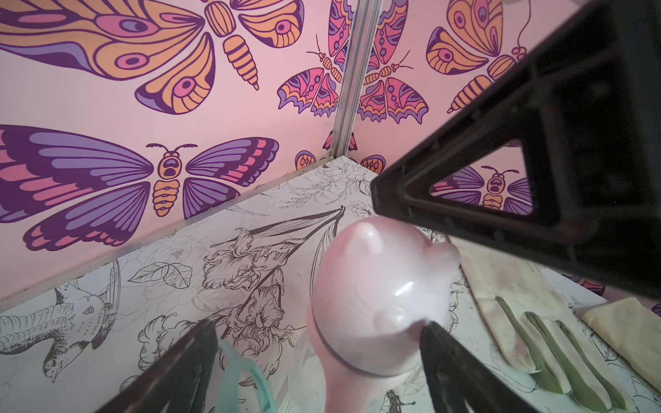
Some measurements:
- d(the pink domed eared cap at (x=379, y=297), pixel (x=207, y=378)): 7.2 centimeters
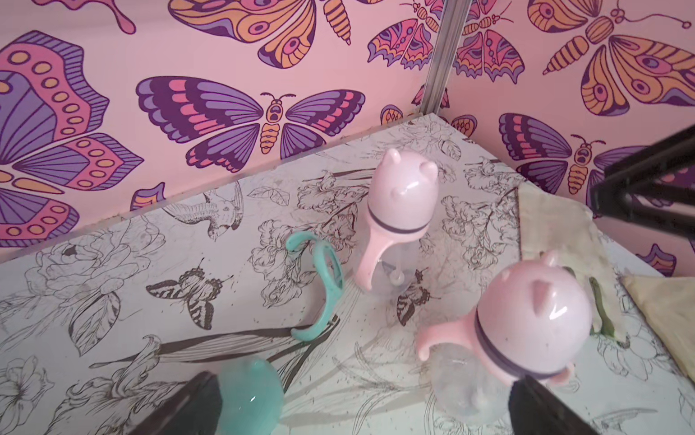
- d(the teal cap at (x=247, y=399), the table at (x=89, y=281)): 25.7 centimeters
